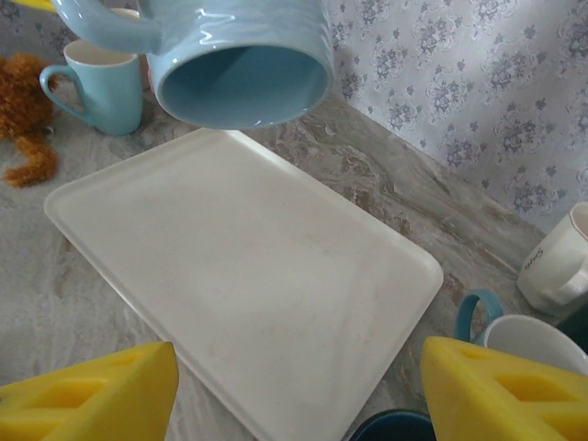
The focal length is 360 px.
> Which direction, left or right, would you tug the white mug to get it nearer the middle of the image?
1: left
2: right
1
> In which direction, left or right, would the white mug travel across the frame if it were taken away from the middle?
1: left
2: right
2
